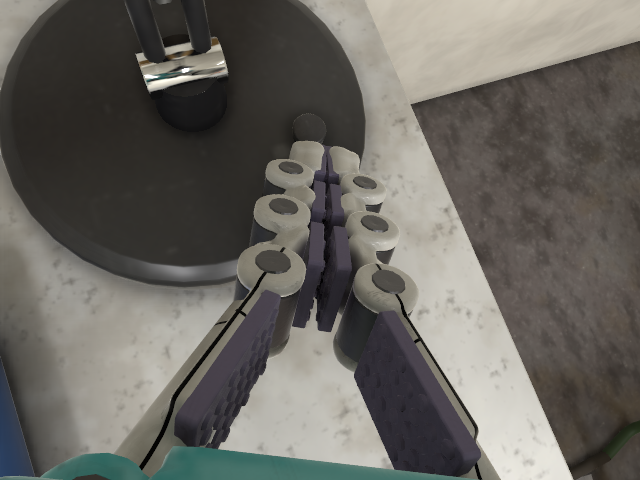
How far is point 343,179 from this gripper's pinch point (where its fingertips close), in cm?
1.6

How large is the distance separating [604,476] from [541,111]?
3.227 feet

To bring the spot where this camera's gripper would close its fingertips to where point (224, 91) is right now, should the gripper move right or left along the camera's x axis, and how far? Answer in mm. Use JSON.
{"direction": "left", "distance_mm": 42}

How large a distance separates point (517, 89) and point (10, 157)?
4.449 ft

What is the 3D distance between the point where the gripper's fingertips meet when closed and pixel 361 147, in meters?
0.072

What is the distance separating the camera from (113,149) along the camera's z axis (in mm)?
186

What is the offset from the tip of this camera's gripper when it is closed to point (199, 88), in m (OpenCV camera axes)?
(-0.048, -0.044, 0.020)

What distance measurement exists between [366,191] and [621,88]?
157.4 centimetres

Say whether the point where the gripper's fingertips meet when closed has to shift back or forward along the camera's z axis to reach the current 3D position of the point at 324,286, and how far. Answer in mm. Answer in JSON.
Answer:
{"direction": "back", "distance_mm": 40}

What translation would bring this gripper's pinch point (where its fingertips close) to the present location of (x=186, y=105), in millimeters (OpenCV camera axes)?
(-54, -38, 24)

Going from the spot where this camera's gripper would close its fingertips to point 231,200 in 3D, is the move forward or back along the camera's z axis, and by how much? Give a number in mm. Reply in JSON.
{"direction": "forward", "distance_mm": 41}

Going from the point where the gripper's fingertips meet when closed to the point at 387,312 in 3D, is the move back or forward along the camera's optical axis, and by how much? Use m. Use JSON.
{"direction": "back", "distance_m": 0.060}

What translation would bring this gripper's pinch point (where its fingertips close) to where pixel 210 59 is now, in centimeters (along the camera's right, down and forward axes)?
(-4.3, -5.4, 1.7)

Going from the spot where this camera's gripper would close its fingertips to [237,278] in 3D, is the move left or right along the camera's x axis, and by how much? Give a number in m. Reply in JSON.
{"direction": "left", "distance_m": 0.018}

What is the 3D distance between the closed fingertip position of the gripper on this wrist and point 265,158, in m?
0.058

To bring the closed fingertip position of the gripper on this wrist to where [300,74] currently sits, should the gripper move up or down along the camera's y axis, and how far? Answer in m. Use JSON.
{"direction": "up", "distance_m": 0.065}

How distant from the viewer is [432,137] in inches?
46.39

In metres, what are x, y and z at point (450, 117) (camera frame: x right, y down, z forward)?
(0.368, -0.345, 1.201)

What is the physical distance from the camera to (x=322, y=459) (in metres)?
0.191

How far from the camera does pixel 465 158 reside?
1180 millimetres
